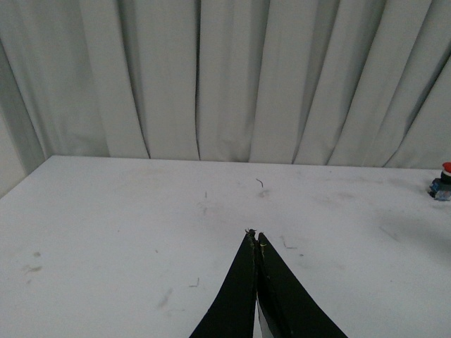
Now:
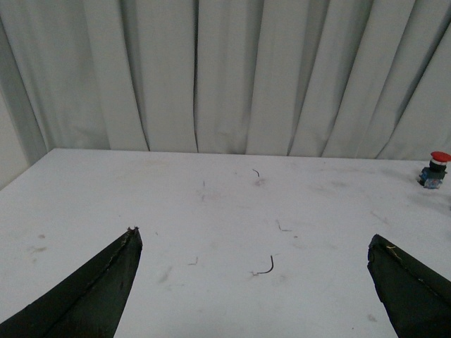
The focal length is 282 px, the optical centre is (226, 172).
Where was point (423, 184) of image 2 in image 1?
[434, 195]
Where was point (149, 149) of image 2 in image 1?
[149, 157]
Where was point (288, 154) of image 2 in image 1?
[293, 162]
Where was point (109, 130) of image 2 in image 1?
[108, 137]
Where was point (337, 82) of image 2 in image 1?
[346, 89]
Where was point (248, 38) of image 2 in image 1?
[252, 43]
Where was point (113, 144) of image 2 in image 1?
[112, 151]
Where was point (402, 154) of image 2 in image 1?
[411, 162]
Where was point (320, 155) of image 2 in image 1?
[326, 163]
